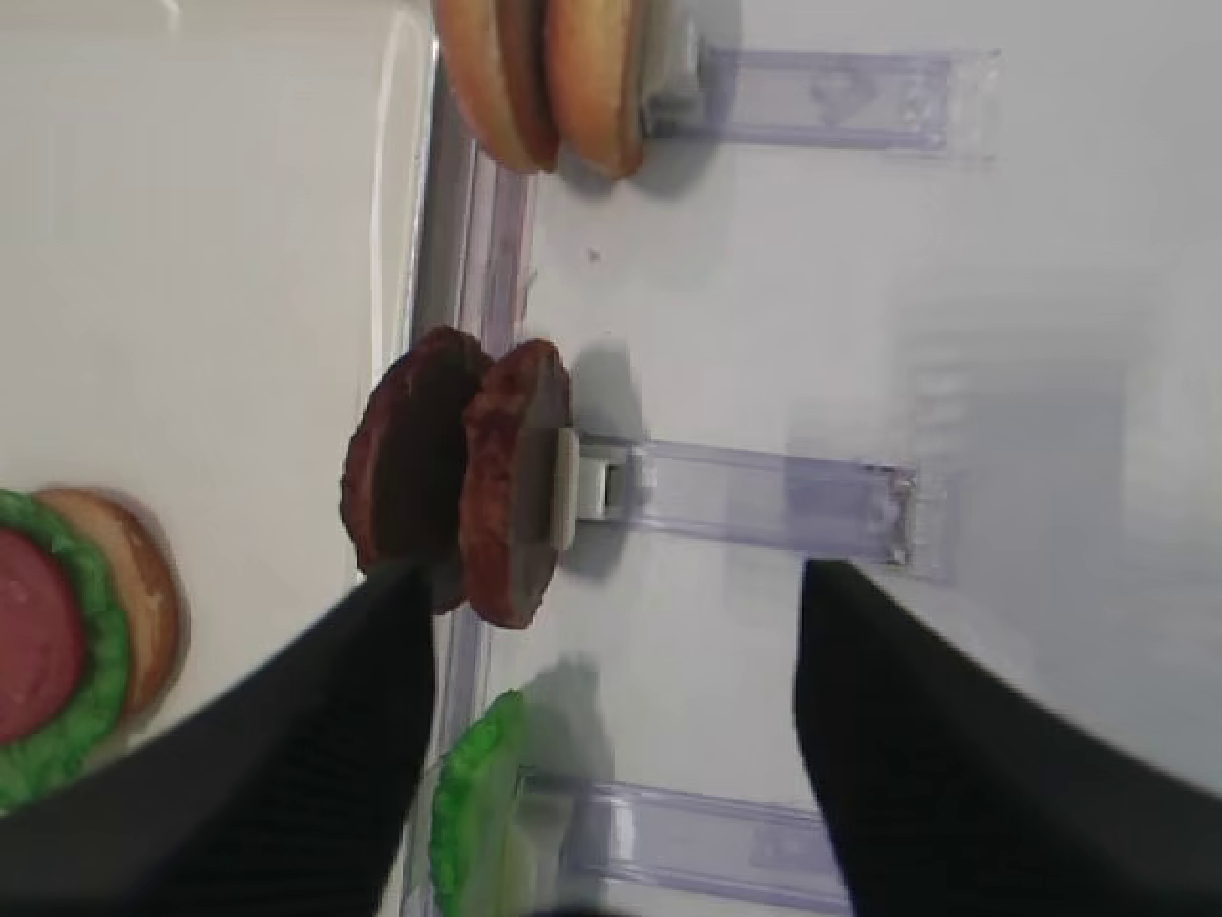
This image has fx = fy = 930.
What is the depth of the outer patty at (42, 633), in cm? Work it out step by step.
Physical size ≈ 6.3 cm
Endpoints: (42, 551), (42, 725)
Apparent size = 725 - 551 = 174 px
Depth = focal length * physical size / apparent size = 930 * 6.3 / 174 = 33.7 cm
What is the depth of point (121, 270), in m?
0.37
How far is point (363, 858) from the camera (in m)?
0.09
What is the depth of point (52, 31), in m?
0.38
